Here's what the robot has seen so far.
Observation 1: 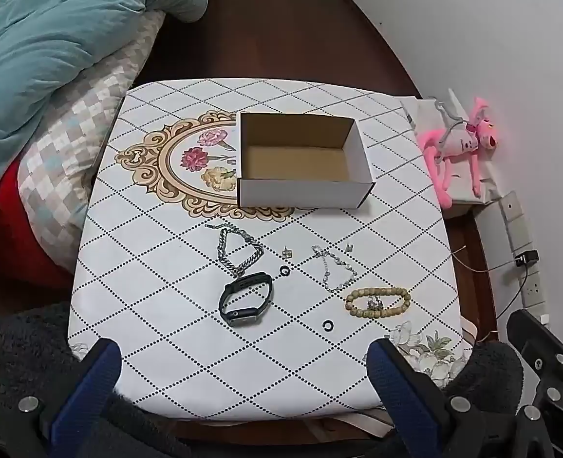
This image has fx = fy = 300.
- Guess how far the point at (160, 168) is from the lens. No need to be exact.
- ~433 mm
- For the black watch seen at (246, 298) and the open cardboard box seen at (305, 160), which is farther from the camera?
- the open cardboard box
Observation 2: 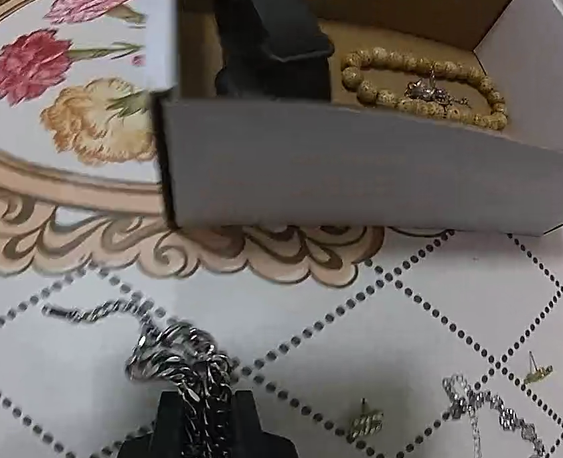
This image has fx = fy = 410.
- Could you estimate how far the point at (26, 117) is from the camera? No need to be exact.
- ~145 mm
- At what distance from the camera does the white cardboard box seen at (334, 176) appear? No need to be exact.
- ~116 mm
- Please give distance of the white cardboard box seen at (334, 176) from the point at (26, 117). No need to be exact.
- ~127 mm
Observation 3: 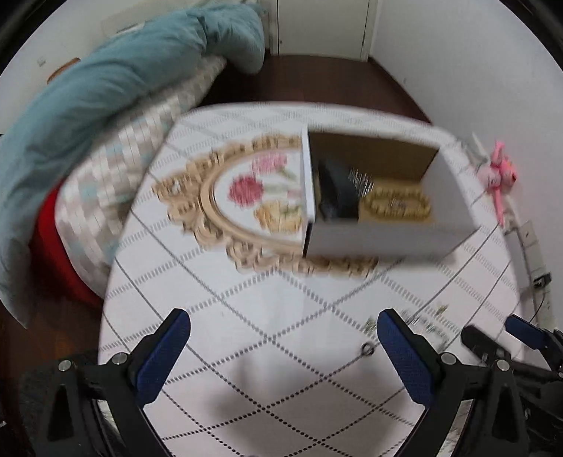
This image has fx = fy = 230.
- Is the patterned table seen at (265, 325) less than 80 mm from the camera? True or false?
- false
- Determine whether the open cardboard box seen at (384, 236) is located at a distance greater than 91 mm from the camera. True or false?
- true
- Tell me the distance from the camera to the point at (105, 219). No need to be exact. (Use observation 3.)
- ~257 mm
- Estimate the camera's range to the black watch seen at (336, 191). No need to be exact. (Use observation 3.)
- ~213 mm
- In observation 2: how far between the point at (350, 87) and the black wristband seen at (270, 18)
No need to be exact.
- ~67 mm
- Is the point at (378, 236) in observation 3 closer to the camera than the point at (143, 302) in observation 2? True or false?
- false
